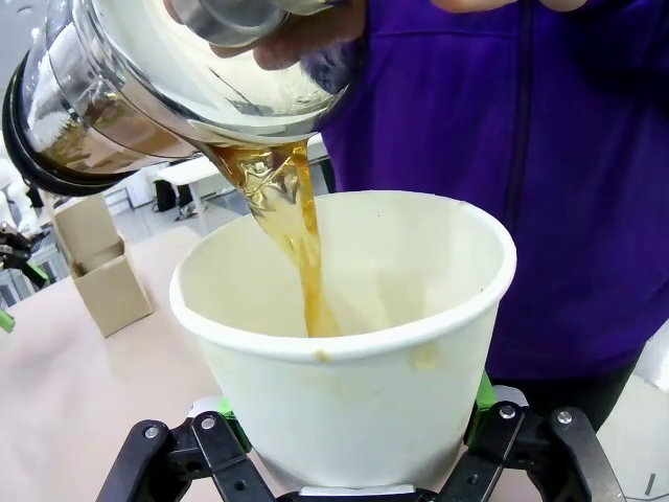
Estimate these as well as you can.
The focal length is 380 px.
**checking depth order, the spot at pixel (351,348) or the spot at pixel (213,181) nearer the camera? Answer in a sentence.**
Between the spot at pixel (351,348) and the spot at pixel (213,181), the lens is nearest to the spot at pixel (351,348).

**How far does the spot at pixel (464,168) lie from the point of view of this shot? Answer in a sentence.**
The distance between the camera and the spot at pixel (464,168) comes out to 238 millimetres.

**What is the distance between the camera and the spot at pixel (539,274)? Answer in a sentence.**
Seen from the camera, the spot at pixel (539,274) lies at a depth of 243 millimetres.

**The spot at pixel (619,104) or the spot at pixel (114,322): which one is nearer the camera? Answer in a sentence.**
Out of the spot at pixel (619,104) and the spot at pixel (114,322), closest to the camera is the spot at pixel (619,104).

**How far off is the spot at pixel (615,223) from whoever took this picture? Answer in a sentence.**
Looking through the camera, the spot at pixel (615,223) is about 198 millimetres away.

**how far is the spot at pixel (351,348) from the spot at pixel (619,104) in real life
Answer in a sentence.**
As the crow flies, the spot at pixel (619,104) to the spot at pixel (351,348) is 222 millimetres.

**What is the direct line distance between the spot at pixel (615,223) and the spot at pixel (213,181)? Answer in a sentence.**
The 3D distance between the spot at pixel (615,223) and the spot at pixel (213,181) comes to 1505 millimetres.

